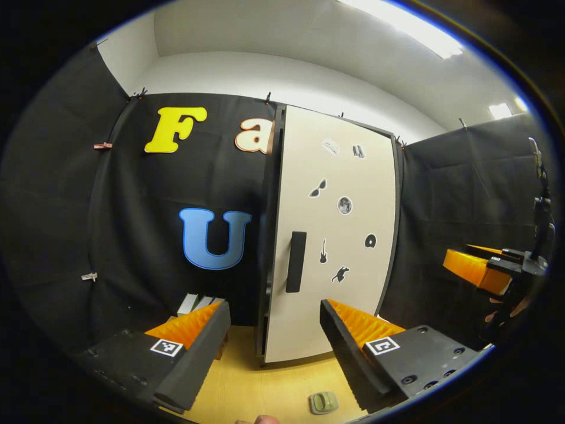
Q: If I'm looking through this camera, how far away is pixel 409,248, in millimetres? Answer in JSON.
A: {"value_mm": 998}
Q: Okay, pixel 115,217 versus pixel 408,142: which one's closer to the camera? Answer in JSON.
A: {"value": "pixel 115,217"}
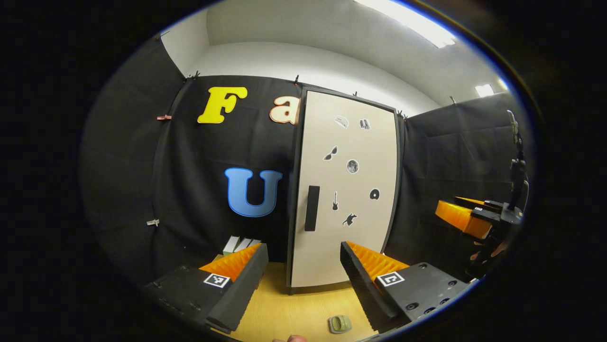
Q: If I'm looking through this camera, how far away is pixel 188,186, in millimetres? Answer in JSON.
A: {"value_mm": 678}
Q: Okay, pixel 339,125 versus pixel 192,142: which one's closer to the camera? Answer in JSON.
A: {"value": "pixel 339,125"}
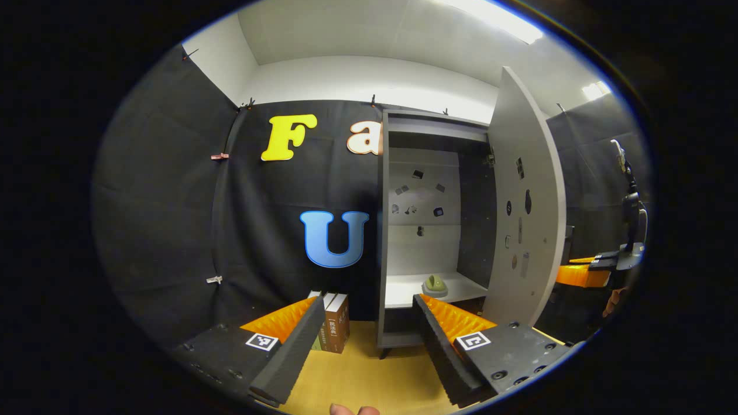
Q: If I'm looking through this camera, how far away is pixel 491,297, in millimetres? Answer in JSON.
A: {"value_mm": 435}
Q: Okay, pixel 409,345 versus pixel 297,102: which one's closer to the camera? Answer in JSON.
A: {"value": "pixel 409,345"}
